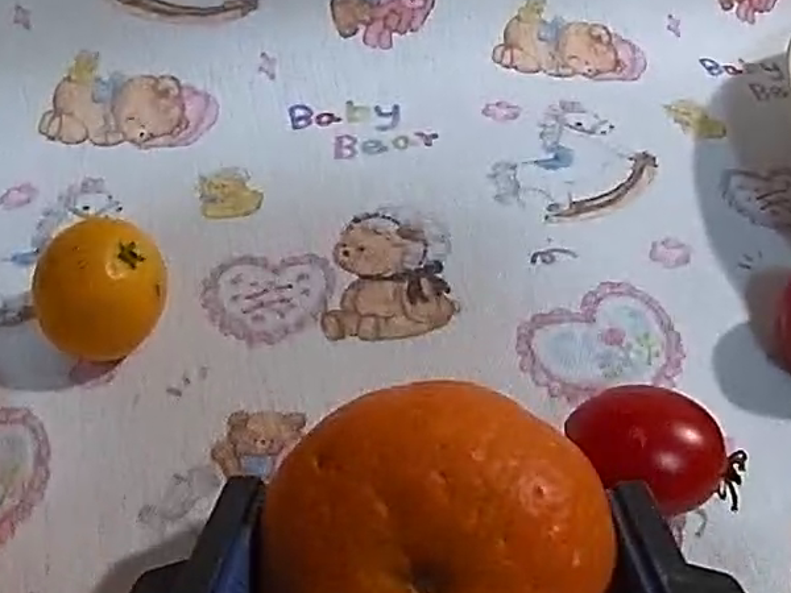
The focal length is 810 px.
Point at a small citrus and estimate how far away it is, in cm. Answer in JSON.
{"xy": [100, 286], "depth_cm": 14.2}
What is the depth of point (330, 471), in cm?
10.0
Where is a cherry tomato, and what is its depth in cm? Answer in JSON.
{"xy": [651, 447], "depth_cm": 12.8}
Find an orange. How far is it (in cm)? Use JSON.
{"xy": [437, 550], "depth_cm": 9.4}
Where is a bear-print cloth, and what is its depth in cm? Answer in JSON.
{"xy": [302, 69], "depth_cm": 21.9}
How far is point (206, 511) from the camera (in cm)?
13.7
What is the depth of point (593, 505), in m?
0.101
